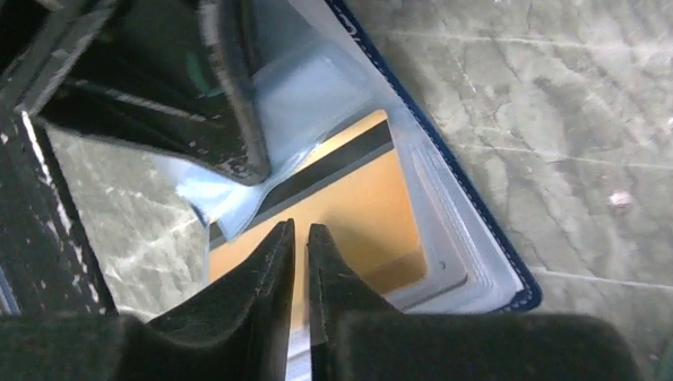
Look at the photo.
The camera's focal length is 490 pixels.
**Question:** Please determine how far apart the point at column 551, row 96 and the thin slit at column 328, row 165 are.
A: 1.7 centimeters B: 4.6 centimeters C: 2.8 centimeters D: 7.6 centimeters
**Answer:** D

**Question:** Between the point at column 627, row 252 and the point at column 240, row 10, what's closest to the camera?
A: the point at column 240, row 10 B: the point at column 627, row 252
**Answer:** A

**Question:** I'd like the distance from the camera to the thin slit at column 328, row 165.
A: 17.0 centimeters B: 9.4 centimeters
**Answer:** A

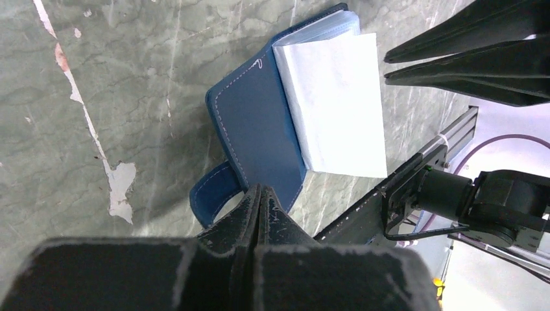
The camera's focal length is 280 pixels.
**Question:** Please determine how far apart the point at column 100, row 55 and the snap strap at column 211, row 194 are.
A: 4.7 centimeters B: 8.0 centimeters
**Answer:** B

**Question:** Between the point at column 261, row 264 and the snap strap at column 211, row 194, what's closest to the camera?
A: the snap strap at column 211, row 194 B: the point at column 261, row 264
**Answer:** B

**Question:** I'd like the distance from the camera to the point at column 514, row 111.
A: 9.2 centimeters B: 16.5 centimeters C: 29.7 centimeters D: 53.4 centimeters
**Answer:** D

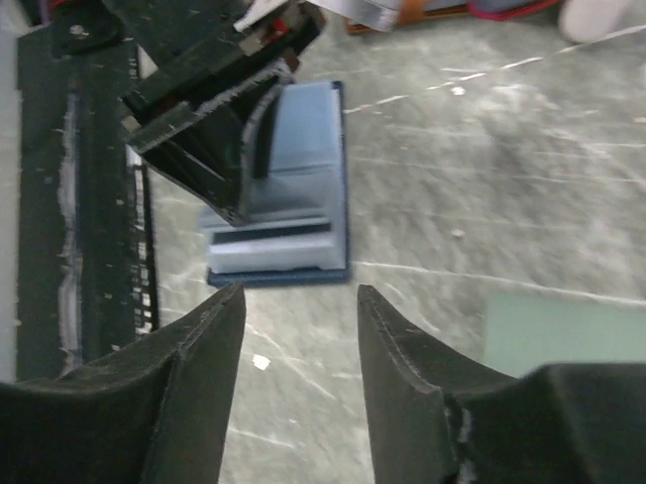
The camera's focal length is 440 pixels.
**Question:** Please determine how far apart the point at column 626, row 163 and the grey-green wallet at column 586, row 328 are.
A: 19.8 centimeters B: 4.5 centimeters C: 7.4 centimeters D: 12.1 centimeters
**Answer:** D

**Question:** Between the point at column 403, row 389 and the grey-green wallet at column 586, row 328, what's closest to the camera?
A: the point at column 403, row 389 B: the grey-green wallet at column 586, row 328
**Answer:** A

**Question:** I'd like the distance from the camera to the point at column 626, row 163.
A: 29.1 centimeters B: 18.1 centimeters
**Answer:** A

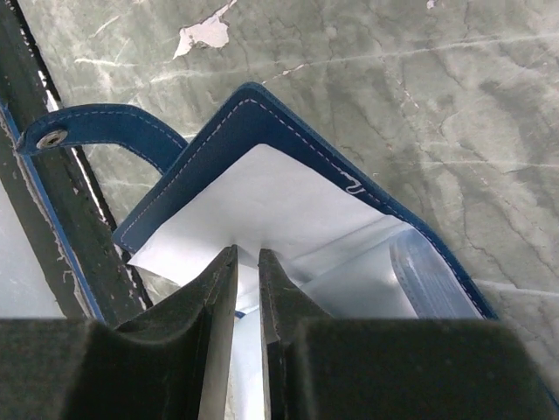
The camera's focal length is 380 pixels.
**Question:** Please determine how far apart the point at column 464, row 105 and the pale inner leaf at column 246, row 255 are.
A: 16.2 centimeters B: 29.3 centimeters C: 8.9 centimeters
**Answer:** C

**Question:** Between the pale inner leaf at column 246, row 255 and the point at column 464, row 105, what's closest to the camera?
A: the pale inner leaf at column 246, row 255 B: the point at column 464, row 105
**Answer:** B

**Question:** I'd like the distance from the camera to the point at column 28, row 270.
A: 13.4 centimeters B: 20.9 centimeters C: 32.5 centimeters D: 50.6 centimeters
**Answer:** C

